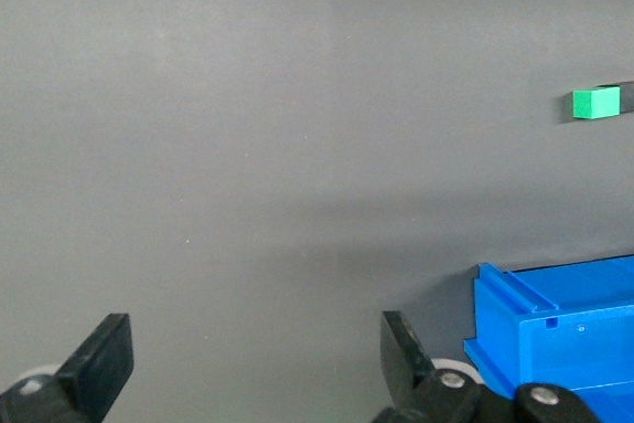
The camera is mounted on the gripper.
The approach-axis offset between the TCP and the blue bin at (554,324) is 287 millimetres.
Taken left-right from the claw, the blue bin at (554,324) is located 303 millimetres right.
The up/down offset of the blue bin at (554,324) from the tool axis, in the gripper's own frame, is 121 millimetres down.
